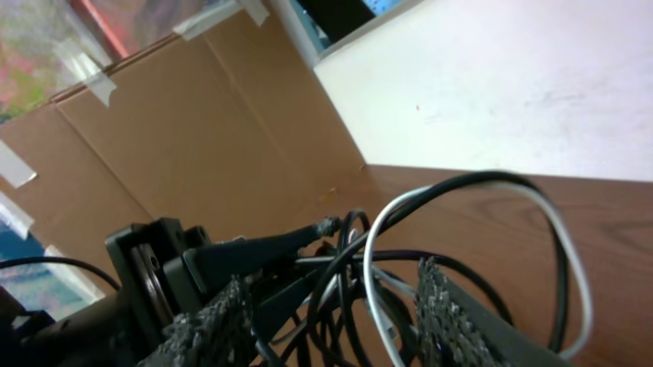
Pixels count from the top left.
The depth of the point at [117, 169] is 80 centimetres.
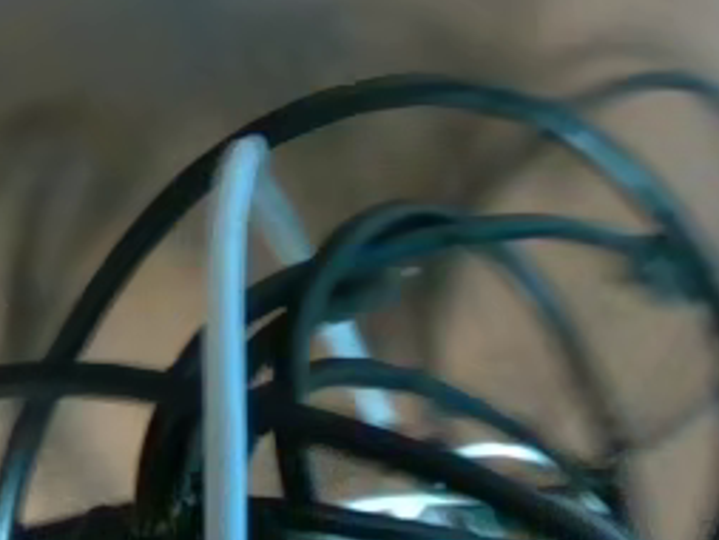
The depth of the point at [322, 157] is 19 centimetres.
